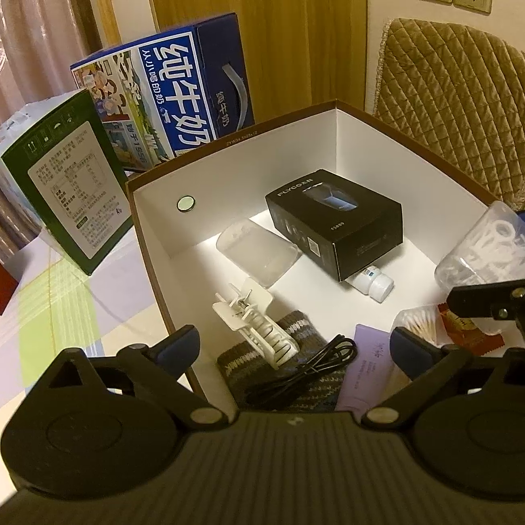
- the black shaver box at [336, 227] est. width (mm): 88
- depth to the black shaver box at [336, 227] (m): 0.245
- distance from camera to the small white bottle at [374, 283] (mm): 267
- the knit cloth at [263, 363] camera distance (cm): 22.8
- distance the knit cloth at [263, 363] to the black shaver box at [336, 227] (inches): 4.9
